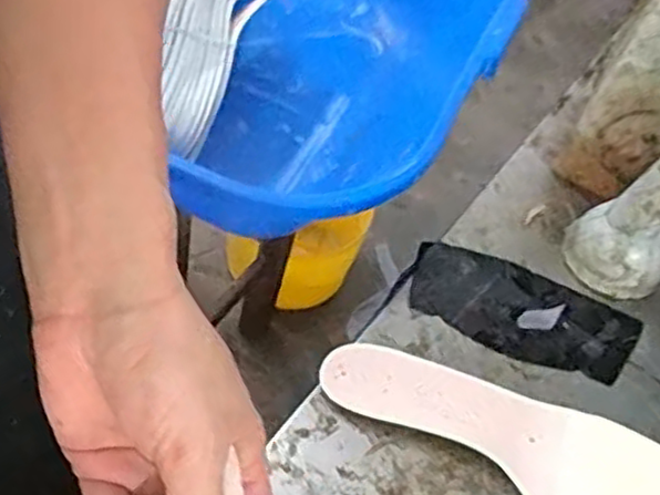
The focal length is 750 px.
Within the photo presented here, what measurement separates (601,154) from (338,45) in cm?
37.1

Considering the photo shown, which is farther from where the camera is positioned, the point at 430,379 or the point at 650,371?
the point at 650,371

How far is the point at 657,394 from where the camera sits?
542 mm

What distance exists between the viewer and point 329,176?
2.405 feet

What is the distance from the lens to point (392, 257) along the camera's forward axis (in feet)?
5.035

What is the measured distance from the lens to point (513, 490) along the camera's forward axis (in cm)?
47.5

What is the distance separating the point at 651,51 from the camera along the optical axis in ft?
1.878

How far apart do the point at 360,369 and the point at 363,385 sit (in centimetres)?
1.2

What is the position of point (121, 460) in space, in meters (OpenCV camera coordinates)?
(-0.074, 0.075, 0.251)

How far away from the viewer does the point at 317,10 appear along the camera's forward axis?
914 mm

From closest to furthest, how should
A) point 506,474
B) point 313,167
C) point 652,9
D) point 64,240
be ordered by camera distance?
point 64,240
point 506,474
point 652,9
point 313,167

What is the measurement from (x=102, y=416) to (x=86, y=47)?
0.127 meters

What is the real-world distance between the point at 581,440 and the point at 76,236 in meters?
0.361

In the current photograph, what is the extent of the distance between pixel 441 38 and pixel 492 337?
408 millimetres

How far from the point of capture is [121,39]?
0.266m

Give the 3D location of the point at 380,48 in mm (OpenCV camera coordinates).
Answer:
(49, -218, 889)

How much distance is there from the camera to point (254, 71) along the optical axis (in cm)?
83.3

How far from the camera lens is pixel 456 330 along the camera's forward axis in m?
0.547

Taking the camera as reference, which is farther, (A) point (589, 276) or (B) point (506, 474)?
(A) point (589, 276)

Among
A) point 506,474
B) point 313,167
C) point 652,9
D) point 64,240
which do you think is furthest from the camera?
point 313,167

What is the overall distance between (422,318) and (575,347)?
0.105 metres

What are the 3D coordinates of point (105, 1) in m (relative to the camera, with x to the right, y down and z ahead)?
(-0.080, -0.087, 0.266)
